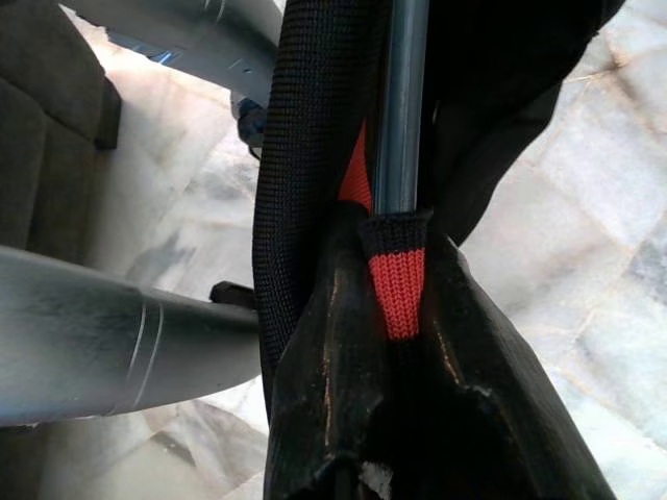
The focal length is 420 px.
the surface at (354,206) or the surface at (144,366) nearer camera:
the surface at (354,206)
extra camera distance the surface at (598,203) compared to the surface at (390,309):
63.1cm
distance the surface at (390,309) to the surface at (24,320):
18.7cm
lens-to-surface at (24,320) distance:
18.0cm
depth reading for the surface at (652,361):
64.6cm
